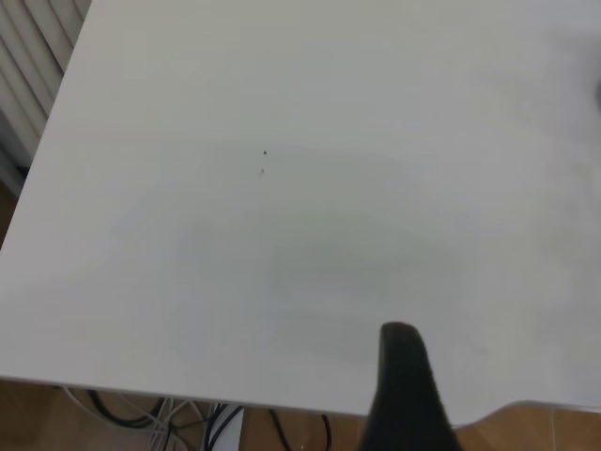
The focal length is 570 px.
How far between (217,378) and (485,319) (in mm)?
221

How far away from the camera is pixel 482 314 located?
1.562 ft

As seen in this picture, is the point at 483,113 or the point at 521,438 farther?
the point at 521,438

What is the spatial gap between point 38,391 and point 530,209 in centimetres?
111.0

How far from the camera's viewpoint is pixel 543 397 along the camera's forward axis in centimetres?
44.2

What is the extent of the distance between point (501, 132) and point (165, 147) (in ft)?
1.078

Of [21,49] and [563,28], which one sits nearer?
[563,28]

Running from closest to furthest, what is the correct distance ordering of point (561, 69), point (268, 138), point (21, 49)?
point (268, 138) < point (561, 69) < point (21, 49)

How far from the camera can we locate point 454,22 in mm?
637

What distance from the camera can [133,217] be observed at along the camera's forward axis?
0.525 meters

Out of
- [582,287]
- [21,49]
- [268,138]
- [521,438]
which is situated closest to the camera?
[582,287]

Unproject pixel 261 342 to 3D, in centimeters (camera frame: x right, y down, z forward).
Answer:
(-3.7, 9.0, 46.8)

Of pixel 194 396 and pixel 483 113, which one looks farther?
pixel 483 113

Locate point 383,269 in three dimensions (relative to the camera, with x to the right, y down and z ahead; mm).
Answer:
(66, 32, 497)

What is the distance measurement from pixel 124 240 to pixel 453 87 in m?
0.358

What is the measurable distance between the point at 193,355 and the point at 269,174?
0.183 m

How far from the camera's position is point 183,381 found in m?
0.454

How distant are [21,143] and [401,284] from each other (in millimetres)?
525

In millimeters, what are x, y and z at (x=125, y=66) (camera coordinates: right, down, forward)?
(-191, -175, 611)

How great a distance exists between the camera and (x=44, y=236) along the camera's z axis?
20.37 inches

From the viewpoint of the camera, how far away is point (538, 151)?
555 millimetres

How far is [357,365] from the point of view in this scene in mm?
106

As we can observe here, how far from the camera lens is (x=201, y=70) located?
0.607 metres
